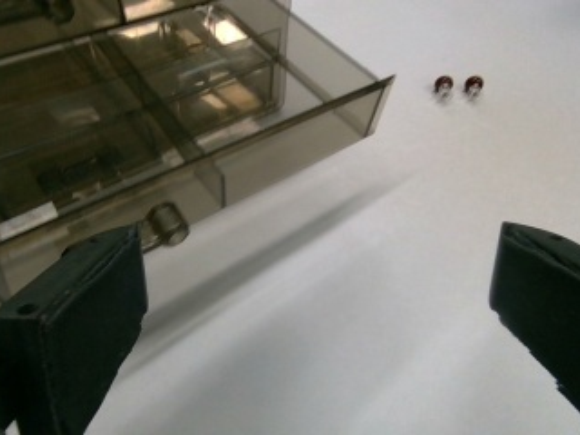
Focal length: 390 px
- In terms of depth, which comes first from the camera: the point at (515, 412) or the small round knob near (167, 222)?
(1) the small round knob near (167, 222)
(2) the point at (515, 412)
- (1) the small round knob near (167, 222)
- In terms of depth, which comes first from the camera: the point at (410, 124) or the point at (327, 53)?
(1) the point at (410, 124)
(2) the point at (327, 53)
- (2) the point at (327, 53)
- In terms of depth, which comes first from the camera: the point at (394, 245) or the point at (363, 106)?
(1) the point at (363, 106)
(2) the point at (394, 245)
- (1) the point at (363, 106)
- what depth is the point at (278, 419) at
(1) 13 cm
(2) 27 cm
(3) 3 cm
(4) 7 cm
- (1) 13 cm
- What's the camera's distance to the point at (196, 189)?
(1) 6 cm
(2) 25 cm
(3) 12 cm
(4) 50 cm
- (3) 12 cm
